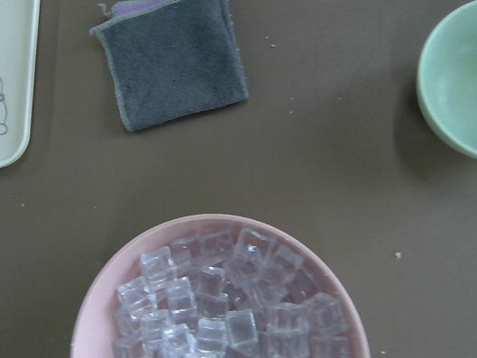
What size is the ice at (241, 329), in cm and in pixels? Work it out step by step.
Real size ≈ 2.8 cm
Opposite edges: (238, 310), (244, 348)
Size in pixels = √((244 - 238)² + (348 - 310)²) = 38 px
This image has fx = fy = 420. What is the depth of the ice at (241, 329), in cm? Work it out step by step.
Distance = focal length × real size / size in pixels = 420 × 2.8 / 38 = 30.9 cm
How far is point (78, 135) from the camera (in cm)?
41.4
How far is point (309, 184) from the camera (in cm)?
37.9
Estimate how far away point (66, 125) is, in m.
0.42
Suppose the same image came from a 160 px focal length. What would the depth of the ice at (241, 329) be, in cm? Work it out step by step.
Distance = focal length × real size / size in pixels = 160 × 2.8 / 38 = 11.8 cm
